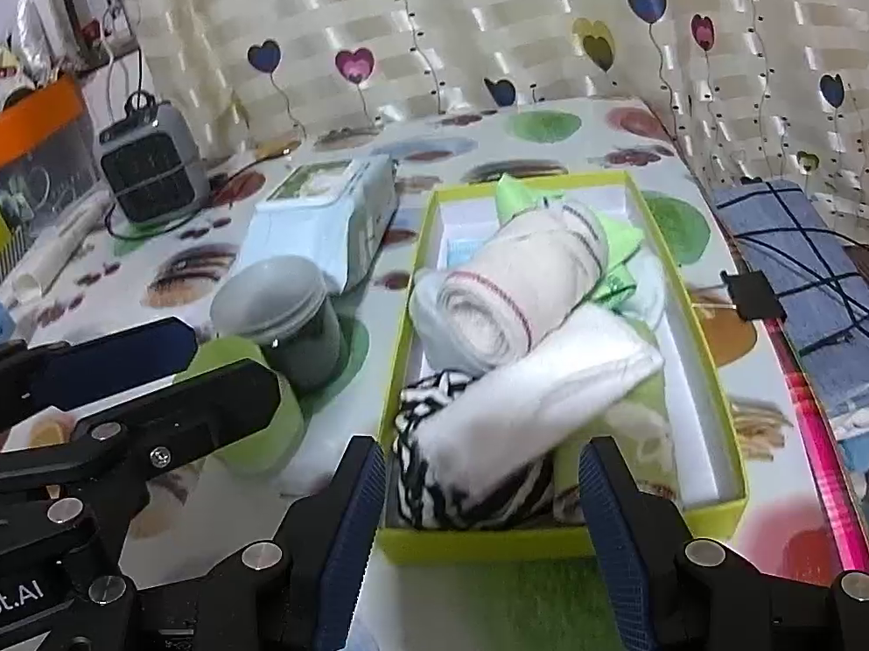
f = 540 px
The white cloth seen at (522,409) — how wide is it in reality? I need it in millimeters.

36 millimeters

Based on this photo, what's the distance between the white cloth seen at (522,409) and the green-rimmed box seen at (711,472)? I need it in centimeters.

9.8 centimeters

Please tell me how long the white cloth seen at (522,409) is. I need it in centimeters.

9.9 centimeters

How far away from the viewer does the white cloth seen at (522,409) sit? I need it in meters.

0.201 meters

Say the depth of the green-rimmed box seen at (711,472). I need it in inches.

8.7 inches

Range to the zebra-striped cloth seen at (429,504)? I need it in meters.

0.203 meters

